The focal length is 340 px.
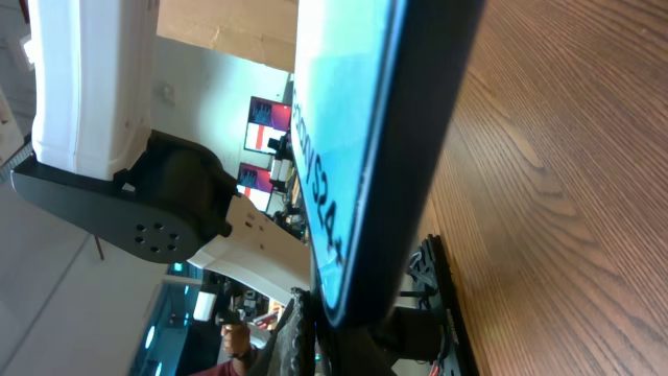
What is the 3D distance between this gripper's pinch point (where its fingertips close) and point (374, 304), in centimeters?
5.4

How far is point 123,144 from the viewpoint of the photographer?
0.742 ft

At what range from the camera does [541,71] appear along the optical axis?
397 millimetres

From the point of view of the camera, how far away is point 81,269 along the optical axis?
3.695 meters

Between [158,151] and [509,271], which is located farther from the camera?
[509,271]

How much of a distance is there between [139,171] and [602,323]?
0.386 metres

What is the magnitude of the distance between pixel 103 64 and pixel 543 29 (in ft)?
1.507

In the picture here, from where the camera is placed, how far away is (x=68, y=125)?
0.209m

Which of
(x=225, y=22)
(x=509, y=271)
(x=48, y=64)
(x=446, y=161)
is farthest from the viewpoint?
(x=225, y=22)

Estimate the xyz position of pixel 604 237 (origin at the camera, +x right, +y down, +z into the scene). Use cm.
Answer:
(23.3, 4.4, 28.6)

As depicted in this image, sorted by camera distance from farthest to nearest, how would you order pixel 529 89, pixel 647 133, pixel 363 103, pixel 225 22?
pixel 225 22 → pixel 529 89 → pixel 647 133 → pixel 363 103

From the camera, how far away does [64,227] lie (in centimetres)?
378.3

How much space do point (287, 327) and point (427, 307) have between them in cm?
45.1

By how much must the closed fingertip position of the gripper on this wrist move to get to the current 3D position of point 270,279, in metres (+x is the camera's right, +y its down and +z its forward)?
(-0.056, 0.051, 0.218)

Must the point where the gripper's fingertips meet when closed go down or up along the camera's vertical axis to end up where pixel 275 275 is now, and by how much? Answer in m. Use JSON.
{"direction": "down", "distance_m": 0.047}

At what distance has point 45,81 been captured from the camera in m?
0.196

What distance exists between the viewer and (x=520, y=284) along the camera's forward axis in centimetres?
36.3

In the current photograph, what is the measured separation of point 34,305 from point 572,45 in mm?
4649

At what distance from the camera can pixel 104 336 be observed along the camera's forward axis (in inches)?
140.66

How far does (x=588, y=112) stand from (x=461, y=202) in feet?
0.676

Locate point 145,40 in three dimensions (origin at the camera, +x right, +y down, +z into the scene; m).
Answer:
(-0.113, -0.088, 0.204)

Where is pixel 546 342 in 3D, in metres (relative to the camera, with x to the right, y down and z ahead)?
(0.203, 0.147, 0.317)

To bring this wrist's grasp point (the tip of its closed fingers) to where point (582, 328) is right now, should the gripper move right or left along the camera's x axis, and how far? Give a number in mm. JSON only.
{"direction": "right", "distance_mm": 216}

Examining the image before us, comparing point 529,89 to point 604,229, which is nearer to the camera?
point 604,229

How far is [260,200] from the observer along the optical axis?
2978 millimetres

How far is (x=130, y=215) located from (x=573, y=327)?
37.5 centimetres

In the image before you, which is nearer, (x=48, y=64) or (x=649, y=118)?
(x=48, y=64)
